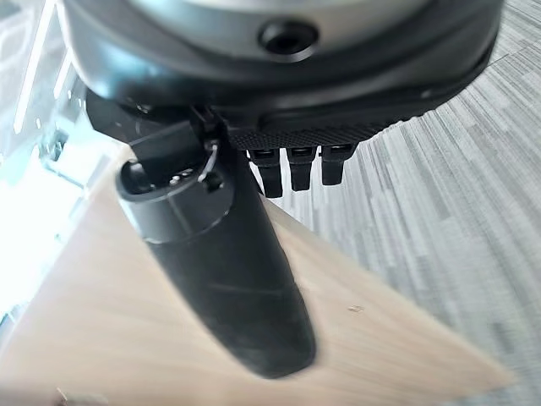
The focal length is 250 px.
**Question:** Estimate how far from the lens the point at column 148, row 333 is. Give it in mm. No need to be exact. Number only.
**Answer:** 157

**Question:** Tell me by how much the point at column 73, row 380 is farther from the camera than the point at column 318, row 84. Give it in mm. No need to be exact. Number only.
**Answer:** 118

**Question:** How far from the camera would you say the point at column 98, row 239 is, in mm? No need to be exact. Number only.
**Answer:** 113

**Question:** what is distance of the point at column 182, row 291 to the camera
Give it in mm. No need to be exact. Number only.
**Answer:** 74

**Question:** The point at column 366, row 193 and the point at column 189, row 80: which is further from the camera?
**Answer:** point at column 366, row 193

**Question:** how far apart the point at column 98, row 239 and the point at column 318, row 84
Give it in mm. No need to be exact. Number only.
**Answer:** 112

